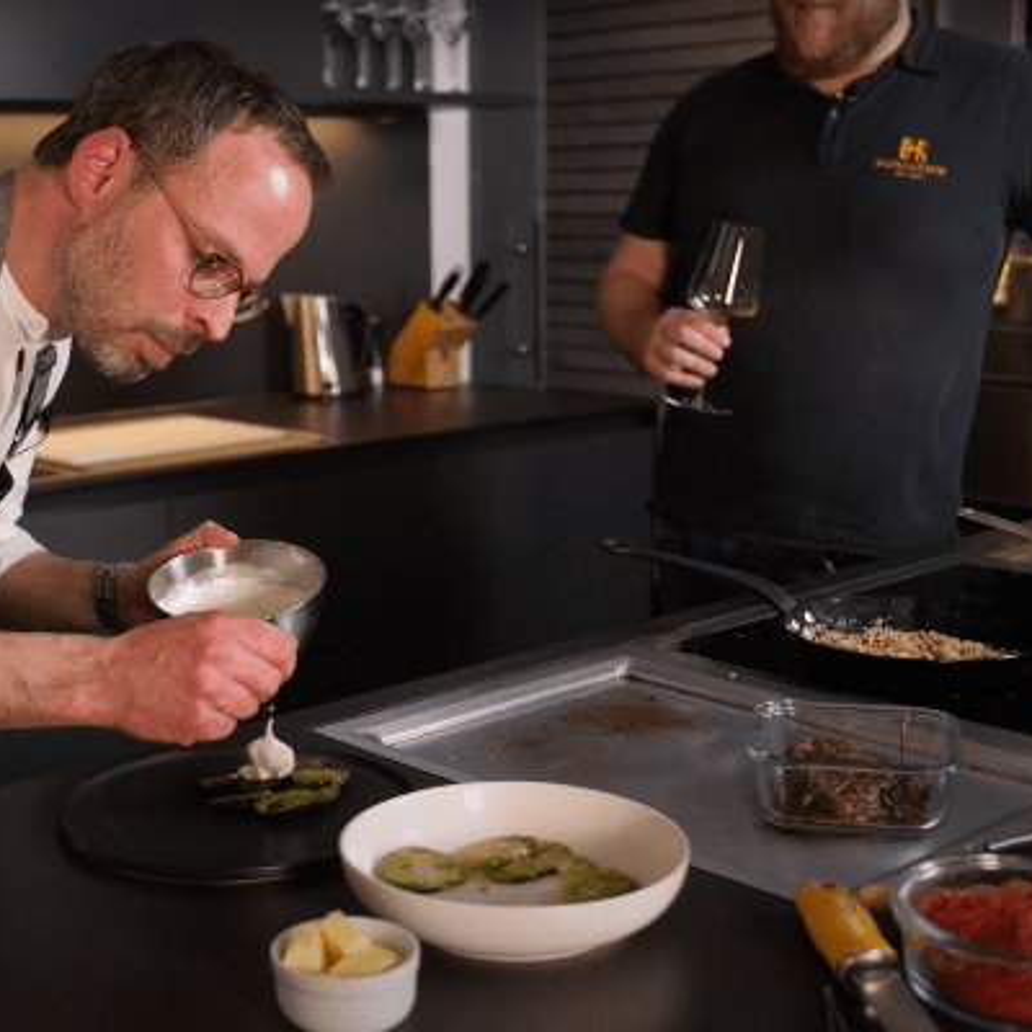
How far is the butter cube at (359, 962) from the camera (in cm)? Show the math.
Edge pixels: (327, 973), (400, 956)
Physical span parallel to the image plane ~ 4.6 cm
Span in the image = sqrt((400 - 327)**2 + (973 - 956)**2) = 75 px
Focal length ~ 1630 px
Depth = focal length * physical span / span in the image = 1630 * 4.6 / 75 = 100.0 cm
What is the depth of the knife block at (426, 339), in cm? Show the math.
Edge pixels: (388, 383), (476, 322)
Physical span parallel to the image plane ~ 27.7 cm
Span in the image = sqrt((476 - 388)**2 + (383 - 322)**2) = 107 px
Depth = focal length * physical span / span in the image = 1630 * 27.7 / 107 = 422.0 cm
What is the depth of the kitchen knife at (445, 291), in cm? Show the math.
Edge pixels: (459, 267), (431, 309)
Physical span parallel to the image plane ~ 12.9 cm
Span in the image = sqrt((459 - 431)**2 + (309 - 267)**2) = 50 px
Depth = focal length * physical span / span in the image = 1630 * 12.9 / 50 = 420.5 cm
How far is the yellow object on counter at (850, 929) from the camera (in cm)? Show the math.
Edge pixels: (797, 888), (894, 957)
Physical span parallel to the image plane ~ 7.6 cm
Span in the image = sqrt((894 - 797)**2 + (957 - 888)**2) = 119 px
Depth = focal length * physical span / span in the image = 1630 * 7.6 / 119 = 104.1 cm
